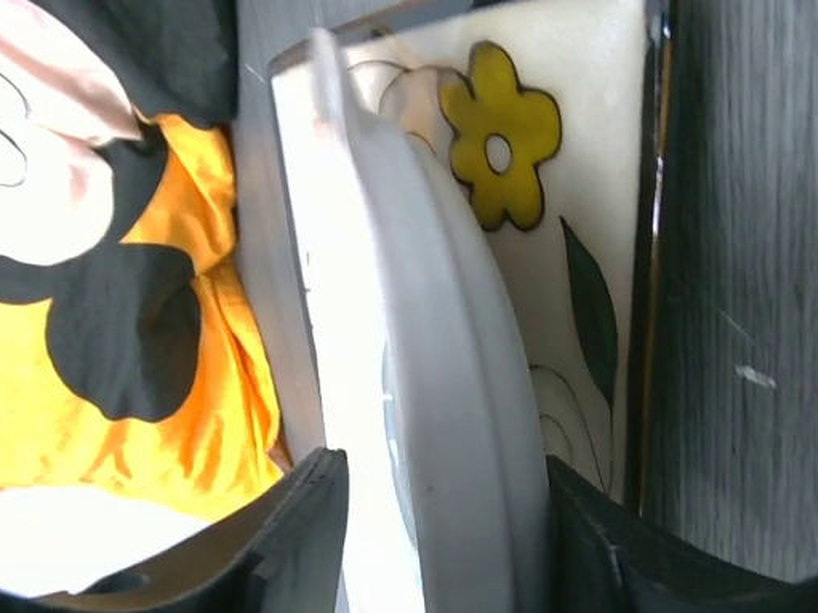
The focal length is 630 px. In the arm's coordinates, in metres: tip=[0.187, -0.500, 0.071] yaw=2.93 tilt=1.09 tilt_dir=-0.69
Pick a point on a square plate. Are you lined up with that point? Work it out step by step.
Square plate: pixel (580, 192)
Spot straight below the gripper: (565, 422)
Gap right in the image ≈ 0.001 m
Gap up in the image ≈ 0.059 m
Image right, in the arm's axes = (cos(yaw), sin(yaw)) = (cos(2.93), sin(2.93)) = (-0.978, 0.210)
Image up, in the arm's axes = (-sin(yaw), cos(yaw)) = (-0.210, -0.978)
Move = gap right × image right + gap up × image up = 0.001 × (-0.978, 0.210) + 0.059 × (-0.210, -0.978) = (-0.013, -0.057) m
New position = tip + move = (0.187, -0.500) + (-0.013, -0.057) = (0.174, -0.557) m
Distance to move = √((-0.013)² + (-0.057)²) = 0.058 m
Lined up (within 0.02 m)? 0.058 ≥ 0.02, so no
